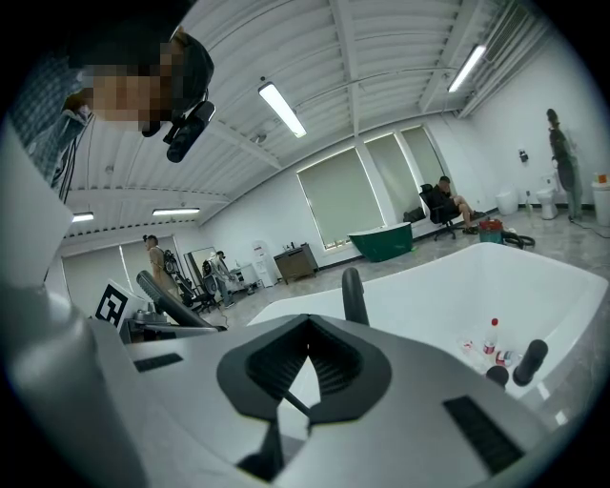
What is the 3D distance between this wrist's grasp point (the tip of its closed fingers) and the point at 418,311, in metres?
0.876

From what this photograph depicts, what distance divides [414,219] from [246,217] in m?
4.353

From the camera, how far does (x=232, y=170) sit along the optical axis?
2.807m

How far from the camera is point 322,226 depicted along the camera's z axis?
3.525m

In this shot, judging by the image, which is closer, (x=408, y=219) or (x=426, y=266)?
(x=426, y=266)

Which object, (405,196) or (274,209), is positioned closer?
(405,196)

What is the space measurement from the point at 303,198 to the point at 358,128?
2.109m

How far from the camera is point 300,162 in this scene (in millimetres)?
3360

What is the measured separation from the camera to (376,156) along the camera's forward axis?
2894mm

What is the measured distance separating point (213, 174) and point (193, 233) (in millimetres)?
2630

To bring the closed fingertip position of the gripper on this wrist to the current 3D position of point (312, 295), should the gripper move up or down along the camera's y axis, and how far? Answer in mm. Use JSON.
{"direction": "down", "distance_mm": 298}

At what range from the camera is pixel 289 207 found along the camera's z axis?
142.34 inches

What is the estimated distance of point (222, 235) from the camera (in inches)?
170.13

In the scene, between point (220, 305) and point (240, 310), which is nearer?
point (240, 310)

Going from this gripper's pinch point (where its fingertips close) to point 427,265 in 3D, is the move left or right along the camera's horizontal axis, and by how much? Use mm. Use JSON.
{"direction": "right", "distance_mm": 661}

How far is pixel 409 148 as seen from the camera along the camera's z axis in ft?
8.472

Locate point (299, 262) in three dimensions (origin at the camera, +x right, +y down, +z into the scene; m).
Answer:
(-0.166, 0.433, 3.169)

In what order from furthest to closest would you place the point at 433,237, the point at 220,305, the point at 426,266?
the point at 220,305 > the point at 433,237 > the point at 426,266

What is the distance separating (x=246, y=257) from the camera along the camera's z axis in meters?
4.182

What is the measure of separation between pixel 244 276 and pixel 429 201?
16.022 feet

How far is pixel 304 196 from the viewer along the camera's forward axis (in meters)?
3.477

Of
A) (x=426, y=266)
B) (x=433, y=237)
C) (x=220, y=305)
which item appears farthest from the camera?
(x=220, y=305)

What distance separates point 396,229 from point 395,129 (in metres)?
2.569

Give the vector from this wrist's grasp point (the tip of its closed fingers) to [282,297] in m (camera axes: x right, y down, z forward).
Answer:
(-0.473, 1.013, 2.562)

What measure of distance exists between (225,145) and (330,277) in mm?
3193

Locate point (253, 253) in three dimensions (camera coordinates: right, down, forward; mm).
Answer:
(-1607, 292, 4089)

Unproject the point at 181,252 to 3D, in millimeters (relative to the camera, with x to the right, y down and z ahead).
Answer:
(-3976, 280, 3675)
